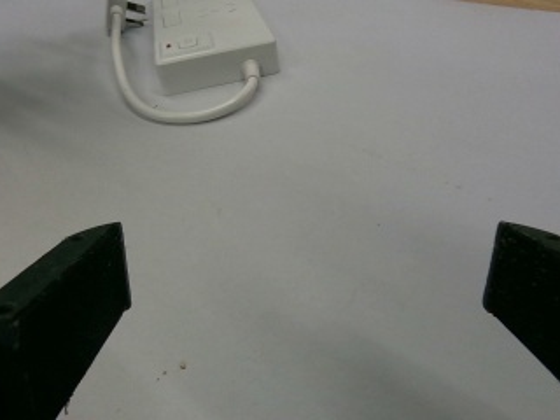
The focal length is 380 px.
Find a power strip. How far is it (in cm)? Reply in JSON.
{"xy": [212, 35], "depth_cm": 27.6}
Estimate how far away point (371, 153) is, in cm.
20.9
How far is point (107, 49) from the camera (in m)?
0.342
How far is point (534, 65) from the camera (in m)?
0.254
